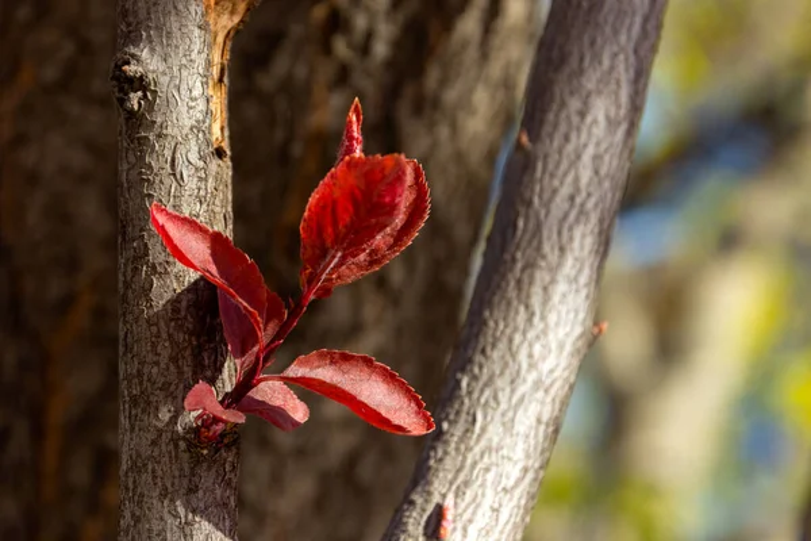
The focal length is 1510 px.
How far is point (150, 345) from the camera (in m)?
0.262
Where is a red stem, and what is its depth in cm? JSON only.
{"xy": [277, 338], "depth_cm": 26.5}
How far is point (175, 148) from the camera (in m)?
0.265
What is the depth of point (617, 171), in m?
0.345
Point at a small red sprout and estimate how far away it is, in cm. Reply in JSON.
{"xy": [330, 261], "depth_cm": 25.9}
